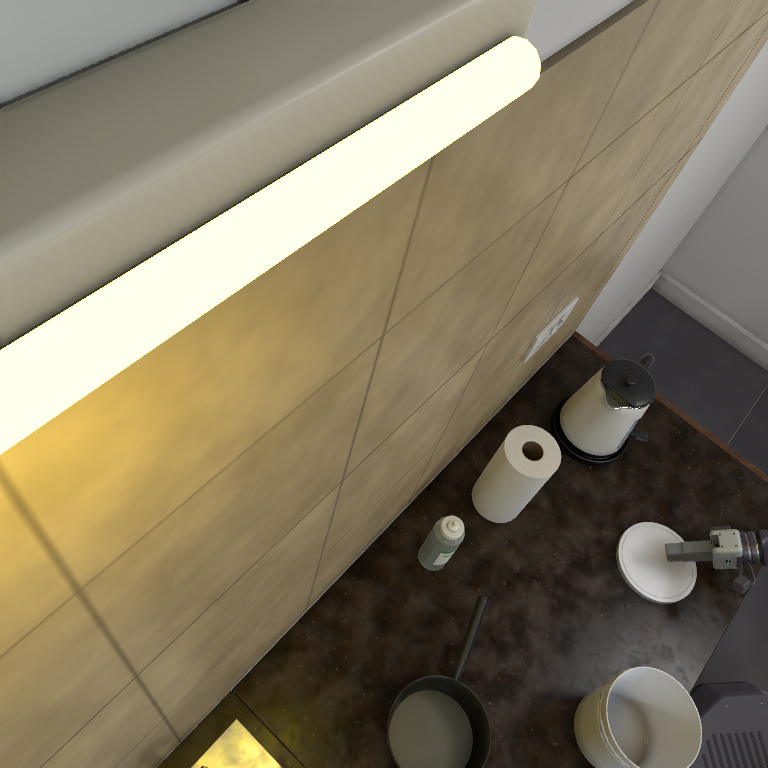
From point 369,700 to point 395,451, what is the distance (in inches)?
22.08

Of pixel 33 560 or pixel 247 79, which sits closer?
pixel 247 79

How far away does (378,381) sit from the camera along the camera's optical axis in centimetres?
69.4

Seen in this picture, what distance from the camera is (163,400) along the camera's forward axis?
384 millimetres

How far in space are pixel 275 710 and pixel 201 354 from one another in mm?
1063

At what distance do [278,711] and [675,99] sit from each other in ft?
3.735

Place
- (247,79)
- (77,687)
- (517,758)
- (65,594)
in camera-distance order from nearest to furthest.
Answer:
(247,79)
(65,594)
(77,687)
(517,758)

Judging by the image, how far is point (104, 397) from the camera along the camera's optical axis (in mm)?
338

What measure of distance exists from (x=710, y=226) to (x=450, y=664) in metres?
2.116

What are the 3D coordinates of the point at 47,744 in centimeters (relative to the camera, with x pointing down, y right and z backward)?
(31.4, -29.3, -63.1)

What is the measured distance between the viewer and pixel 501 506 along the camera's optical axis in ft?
4.773

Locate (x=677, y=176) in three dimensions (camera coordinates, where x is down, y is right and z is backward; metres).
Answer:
(-0.406, 0.575, -1.418)

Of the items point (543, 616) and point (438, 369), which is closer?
point (438, 369)

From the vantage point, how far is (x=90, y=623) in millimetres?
518

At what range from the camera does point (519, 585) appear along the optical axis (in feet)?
4.783

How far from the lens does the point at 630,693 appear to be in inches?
53.14

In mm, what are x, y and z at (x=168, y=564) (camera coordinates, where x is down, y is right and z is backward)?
(141, -169, -566)

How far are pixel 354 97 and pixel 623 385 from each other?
133.2 centimetres

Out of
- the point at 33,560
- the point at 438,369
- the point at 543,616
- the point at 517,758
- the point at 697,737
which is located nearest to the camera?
the point at 33,560

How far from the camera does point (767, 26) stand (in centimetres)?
108.8

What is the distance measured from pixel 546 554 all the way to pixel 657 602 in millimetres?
243

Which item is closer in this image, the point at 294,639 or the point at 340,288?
the point at 340,288

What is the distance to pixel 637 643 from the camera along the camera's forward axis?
1.435 metres
